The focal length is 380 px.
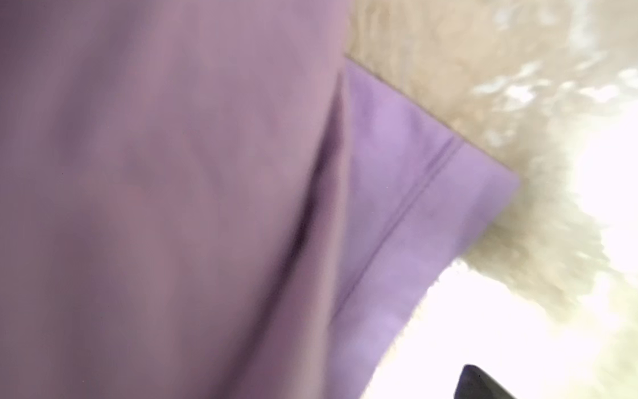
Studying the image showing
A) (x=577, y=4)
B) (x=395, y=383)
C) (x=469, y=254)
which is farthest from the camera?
(x=395, y=383)

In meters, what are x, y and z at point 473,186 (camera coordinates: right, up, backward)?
(0.044, 0.004, -0.120)

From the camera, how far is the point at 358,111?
4.81 inches

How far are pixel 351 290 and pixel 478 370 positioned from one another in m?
0.054

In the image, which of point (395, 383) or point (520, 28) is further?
point (395, 383)

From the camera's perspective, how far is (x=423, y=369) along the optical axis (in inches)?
5.66

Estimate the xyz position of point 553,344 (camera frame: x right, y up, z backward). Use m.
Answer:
(0.069, -0.040, -0.128)

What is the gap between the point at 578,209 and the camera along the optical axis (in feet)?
0.375

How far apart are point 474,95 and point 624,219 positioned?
0.048 meters

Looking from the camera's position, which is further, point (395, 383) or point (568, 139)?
point (395, 383)

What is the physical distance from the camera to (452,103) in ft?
0.374

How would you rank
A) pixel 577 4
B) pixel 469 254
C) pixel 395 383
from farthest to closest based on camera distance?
pixel 395 383
pixel 469 254
pixel 577 4

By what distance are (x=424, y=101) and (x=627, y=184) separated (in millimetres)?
53

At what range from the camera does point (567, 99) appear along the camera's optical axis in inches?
4.21

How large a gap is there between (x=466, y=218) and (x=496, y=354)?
0.044 m

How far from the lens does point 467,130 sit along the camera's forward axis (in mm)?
115

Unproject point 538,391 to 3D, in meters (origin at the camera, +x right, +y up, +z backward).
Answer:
(0.068, -0.056, -0.135)

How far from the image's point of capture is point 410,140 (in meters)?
0.120

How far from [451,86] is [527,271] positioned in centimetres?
5.6

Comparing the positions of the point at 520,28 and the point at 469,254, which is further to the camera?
the point at 469,254

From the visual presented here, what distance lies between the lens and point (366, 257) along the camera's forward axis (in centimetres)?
13.6

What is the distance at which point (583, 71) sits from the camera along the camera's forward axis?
0.342ft
